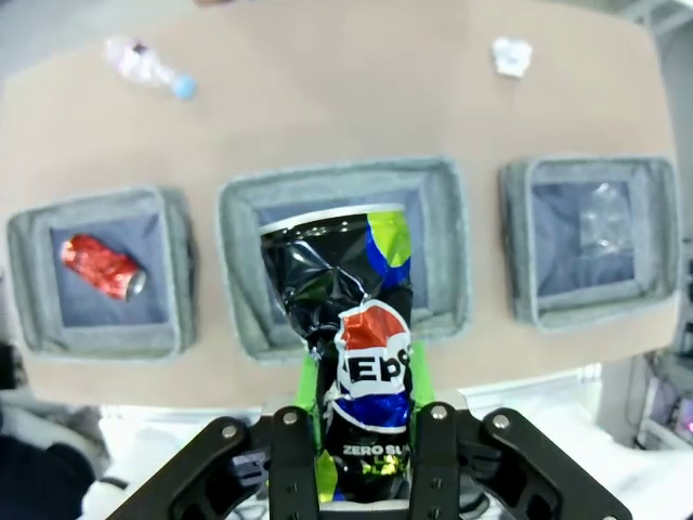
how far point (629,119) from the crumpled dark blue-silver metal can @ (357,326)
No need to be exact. 66 centimetres
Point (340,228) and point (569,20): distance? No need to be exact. 65 centimetres
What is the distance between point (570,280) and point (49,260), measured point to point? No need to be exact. 80 centimetres
